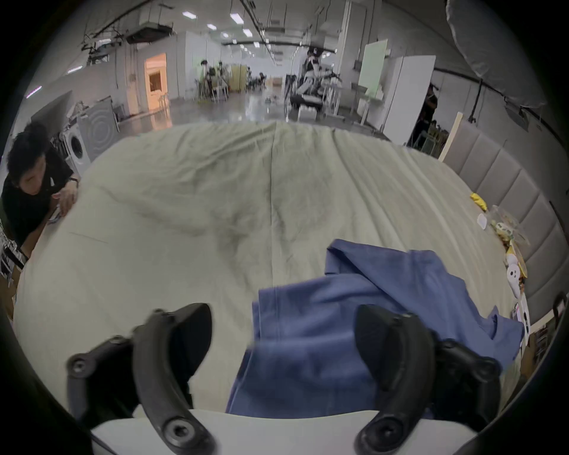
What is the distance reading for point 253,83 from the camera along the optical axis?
183.37 inches

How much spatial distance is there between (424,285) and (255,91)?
6766 millimetres

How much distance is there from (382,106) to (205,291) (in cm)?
397.1

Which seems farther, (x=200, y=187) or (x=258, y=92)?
(x=258, y=92)

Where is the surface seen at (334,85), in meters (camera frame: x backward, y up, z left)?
(-2.685, 3.077, -1.073)

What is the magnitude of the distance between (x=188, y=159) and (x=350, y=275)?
416 millimetres

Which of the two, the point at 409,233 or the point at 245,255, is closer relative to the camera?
the point at 245,255

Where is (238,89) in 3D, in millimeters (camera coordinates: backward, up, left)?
(-4686, 5089, 1710)

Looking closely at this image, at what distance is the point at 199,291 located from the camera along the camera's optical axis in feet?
0.52

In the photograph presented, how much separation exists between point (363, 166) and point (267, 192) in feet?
0.96

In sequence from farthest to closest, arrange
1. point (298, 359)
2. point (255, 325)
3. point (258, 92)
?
point (258, 92), point (255, 325), point (298, 359)

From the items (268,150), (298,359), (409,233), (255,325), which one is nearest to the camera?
(298,359)

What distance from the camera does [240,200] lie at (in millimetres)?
260

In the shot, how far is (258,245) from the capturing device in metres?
0.21

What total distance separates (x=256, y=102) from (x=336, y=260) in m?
4.84

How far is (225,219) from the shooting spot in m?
0.23

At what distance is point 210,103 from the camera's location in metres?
3.62

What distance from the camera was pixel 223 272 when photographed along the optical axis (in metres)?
0.18

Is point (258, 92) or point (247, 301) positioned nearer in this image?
point (247, 301)

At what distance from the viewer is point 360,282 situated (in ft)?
0.56

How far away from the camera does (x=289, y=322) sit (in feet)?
0.48

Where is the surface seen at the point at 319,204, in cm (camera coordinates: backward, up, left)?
(-27.1, 3.9, -5.6)

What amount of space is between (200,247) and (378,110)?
13.278 feet
